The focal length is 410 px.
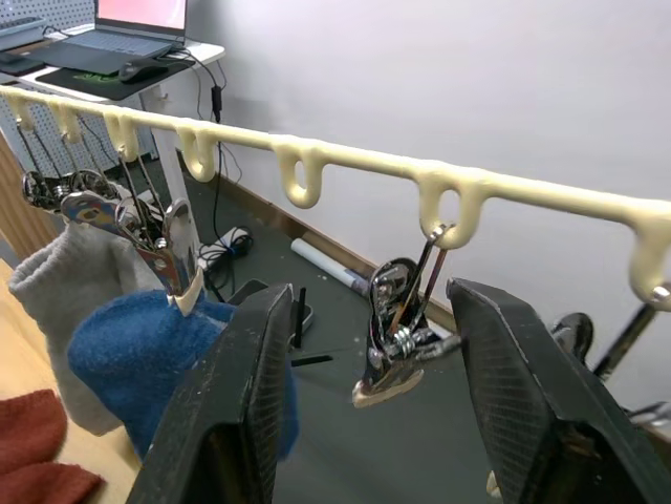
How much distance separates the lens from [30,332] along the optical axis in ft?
1.213

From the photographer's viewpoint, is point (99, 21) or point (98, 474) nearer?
point (98, 474)

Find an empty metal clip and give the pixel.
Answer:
(404, 334)

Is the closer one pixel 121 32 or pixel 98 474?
pixel 98 474

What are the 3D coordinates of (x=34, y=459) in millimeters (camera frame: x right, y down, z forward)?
(-215, 148, 286)

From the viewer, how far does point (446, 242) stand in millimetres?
108

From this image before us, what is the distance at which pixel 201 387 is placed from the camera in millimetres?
64

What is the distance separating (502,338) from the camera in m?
0.074

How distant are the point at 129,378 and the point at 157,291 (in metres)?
0.035

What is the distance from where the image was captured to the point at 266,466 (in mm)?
69

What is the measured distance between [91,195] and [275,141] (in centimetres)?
9.2

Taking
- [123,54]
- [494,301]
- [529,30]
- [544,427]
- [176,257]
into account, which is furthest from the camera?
[123,54]

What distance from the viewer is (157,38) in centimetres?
106.7

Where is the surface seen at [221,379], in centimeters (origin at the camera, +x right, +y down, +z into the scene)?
(-1.8, 2.1, 6.5)

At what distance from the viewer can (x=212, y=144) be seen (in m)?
0.127

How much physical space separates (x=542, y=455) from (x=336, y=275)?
121.5 cm

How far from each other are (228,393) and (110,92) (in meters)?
0.952

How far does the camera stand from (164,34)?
105.4 centimetres
